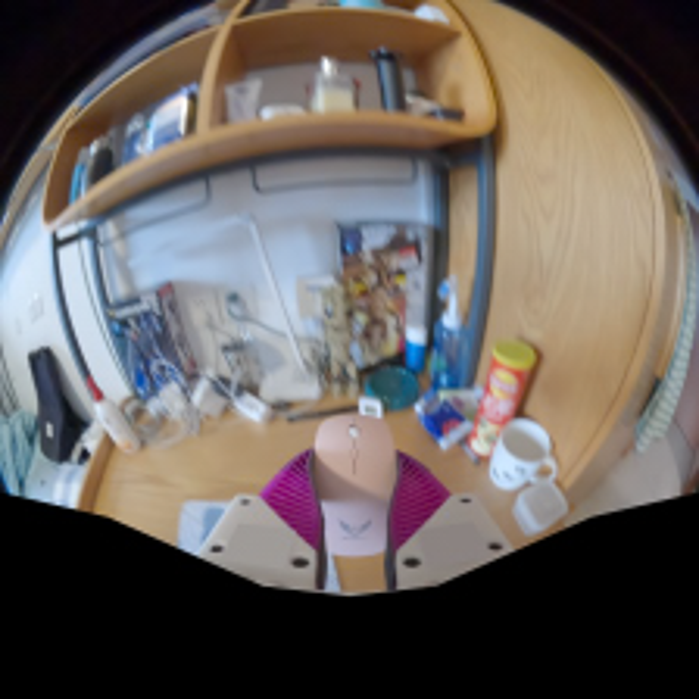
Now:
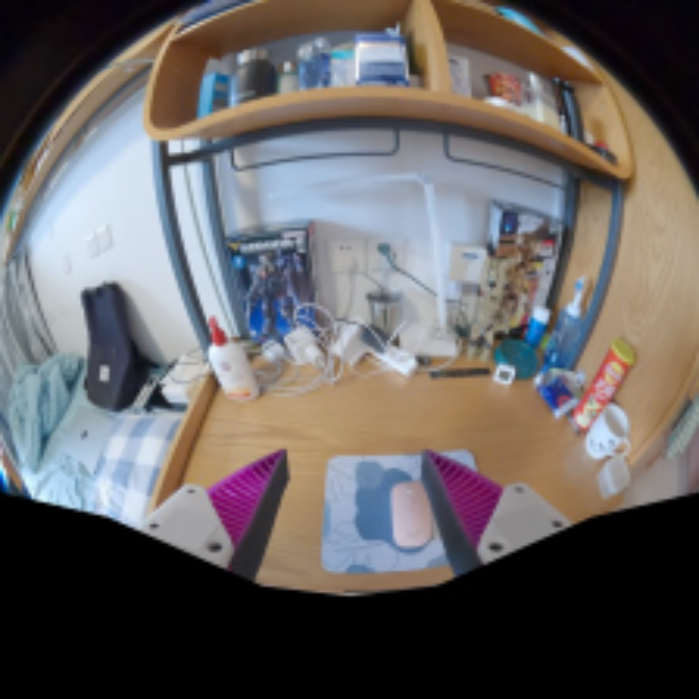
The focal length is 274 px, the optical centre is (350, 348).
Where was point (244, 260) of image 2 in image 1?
[120, 325]
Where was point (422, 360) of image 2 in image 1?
[278, 405]
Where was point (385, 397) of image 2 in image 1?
[239, 446]
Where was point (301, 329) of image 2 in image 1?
[171, 384]
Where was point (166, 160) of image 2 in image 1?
[56, 244]
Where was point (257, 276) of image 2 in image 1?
[130, 339]
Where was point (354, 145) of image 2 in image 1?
[194, 201]
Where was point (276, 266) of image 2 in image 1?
[142, 329]
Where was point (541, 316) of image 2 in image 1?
[415, 336]
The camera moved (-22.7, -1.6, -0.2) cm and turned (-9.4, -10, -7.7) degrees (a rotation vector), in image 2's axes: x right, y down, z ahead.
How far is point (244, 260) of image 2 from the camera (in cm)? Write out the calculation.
Match in image 1: (120, 325)
Lens distortion: too large to triangulate
Depth by eye ≈ 56.7 cm
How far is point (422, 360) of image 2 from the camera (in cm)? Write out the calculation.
Match in image 1: (278, 405)
Lens distortion: small
Without the rotation = (278, 405) rotated by (9.4, 10, 7.7) degrees = (324, 352)
Parallax in x = 324 − 422 = -98 px
Pixels from centre = 324 − 350 = -26 px
Depth = (focal length × move right − pixels from centre × move ahead) / parallax = (274 × (-22.7) − (-26) × (-0.2)) / (-98) = (-6219.8 − 5.2) / (-98) = -6225 / (-98) = 63.5 cm
